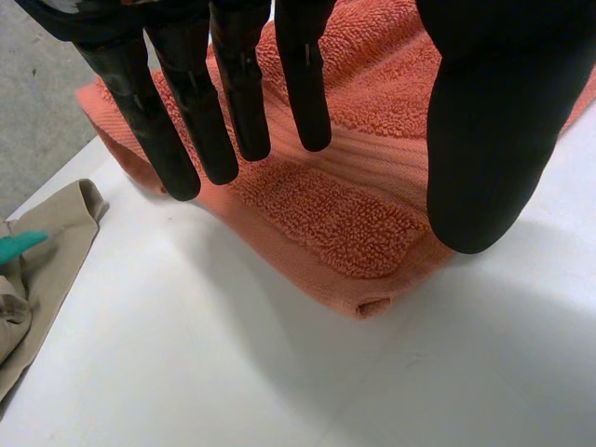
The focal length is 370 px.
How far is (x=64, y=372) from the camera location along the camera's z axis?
0.566 ft

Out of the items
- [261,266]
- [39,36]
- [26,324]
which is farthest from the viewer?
[39,36]

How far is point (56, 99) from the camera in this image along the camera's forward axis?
0.477 metres

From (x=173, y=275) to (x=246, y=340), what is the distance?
2.52 inches

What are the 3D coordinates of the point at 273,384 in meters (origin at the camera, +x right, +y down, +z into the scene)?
(-0.008, 0.051, 0.117)

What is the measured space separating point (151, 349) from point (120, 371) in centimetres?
1.7

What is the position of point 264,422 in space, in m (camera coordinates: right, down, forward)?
(-0.010, 0.059, 0.110)

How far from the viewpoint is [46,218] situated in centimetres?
27.2

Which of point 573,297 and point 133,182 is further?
point 133,182

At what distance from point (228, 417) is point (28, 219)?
0.877 ft

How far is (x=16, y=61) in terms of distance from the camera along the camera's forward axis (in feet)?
1.456

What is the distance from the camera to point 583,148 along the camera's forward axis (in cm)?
13.4

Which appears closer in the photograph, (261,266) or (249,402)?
(249,402)

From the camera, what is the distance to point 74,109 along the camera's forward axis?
1.618 feet

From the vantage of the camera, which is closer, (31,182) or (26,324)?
(26,324)

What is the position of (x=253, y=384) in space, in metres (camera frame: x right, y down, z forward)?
(-0.015, 0.052, 0.120)

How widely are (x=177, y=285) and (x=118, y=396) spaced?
5.1 cm

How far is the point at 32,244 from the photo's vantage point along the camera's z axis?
0.240 metres

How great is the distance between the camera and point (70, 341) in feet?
0.613

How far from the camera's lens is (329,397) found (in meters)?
0.106

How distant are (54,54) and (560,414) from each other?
59.3 centimetres

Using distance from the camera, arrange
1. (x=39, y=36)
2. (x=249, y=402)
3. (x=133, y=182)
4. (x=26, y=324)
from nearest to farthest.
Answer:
(x=249, y=402), (x=26, y=324), (x=133, y=182), (x=39, y=36)

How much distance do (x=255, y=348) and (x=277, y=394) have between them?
0.019 m
